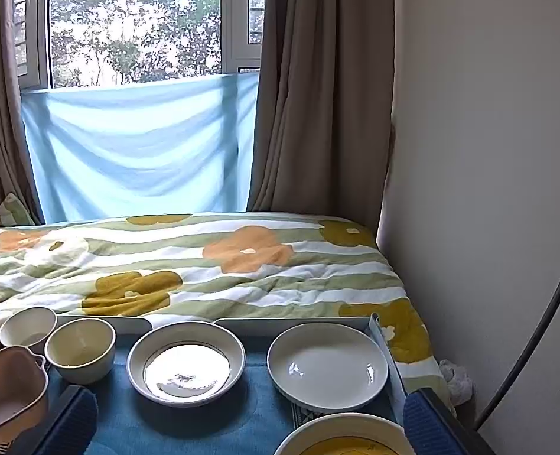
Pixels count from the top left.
What depth would a depth sensor at the camera report for point <58, 67>?
(A) 0.35 m (B) 0.91 m (C) 1.48 m (D) 0.56 m
C
What's the spatial distance between point <58, 67> and point <124, 44>?
(A) 0.16 m (B) 0.24 m (C) 0.54 m (D) 0.36 m
D
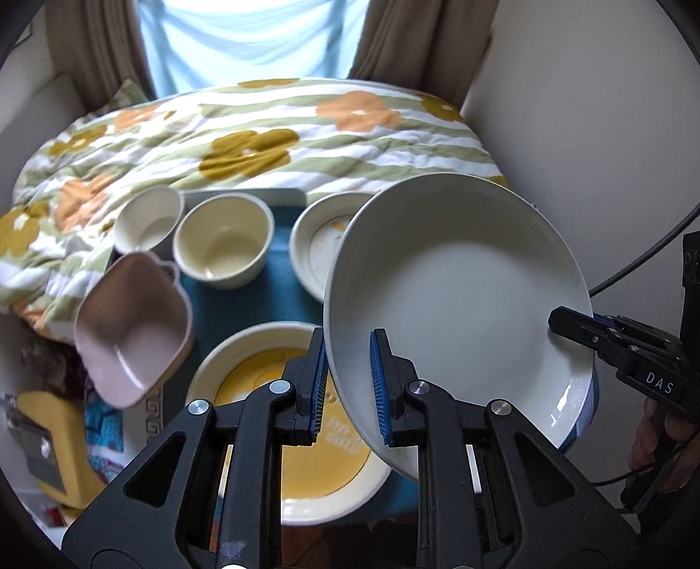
What depth would a depth sensor at the camera report for point <267, 95>?
(A) 0.51 m (B) 0.31 m (C) 0.87 m
C
What's the spatial distance between point <506, 451> and point <267, 95>?
(A) 3.58 m (B) 1.16 m (C) 6.28 m (D) 2.04 m
B
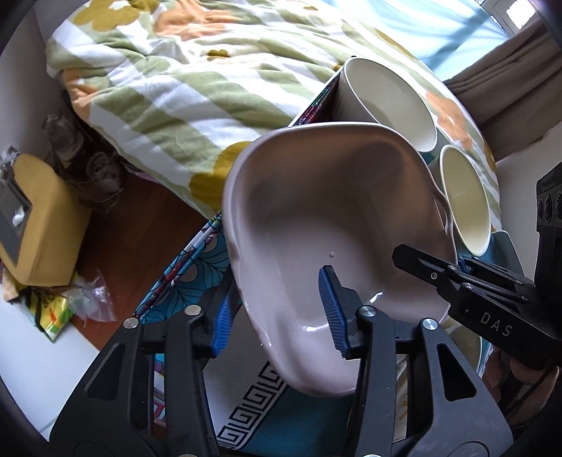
What depth would a depth sensor at the camera report for point <232, 126>?
(A) 0.59 m (B) 0.40 m
B
What's the spatial distance between point <107, 219> and point <432, 206>?
(A) 2.42 m (B) 1.16 m (C) 10.46 m (D) 5.03 m
B
